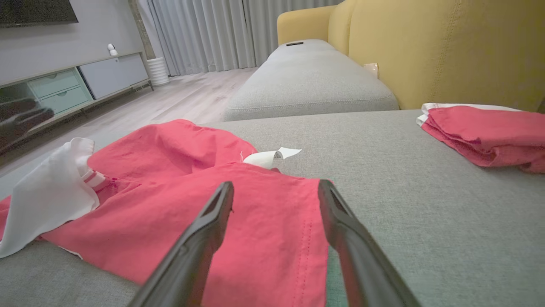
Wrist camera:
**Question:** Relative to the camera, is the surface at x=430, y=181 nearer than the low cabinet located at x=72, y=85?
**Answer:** Yes

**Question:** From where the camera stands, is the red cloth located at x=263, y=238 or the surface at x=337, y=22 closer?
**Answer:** red cloth located at x=263, y=238

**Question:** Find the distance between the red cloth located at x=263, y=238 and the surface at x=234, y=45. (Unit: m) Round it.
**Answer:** 4.0

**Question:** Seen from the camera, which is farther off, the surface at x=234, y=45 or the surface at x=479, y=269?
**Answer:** surface at x=234, y=45

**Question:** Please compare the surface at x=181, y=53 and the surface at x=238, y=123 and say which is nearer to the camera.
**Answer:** surface at x=238, y=123

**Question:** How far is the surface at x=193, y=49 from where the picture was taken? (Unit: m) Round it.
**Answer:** 3.5

